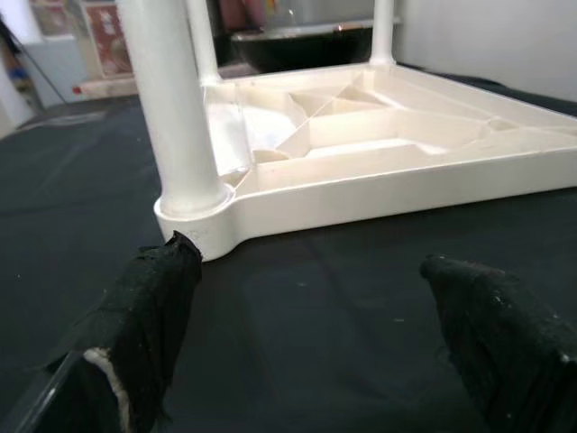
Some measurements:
The spot at (x=519, y=400) is at a depth of 7cm.
The distance from the camera to the spot at (x=438, y=279) is 10cm.
The straight-line distance between the spot at (x=110, y=50) and the spot at (x=71, y=127) is 55cm.
Measured point to point, the spot at (x=323, y=278) and the spot at (x=519, y=400) are 15cm apart.
The spot at (x=323, y=278) has a depth from the camera of 21cm.
Judging by eye, the spot at (x=71, y=127) is 59cm from the camera.
The spot at (x=110, y=58) has a depth from the camera of 103cm.
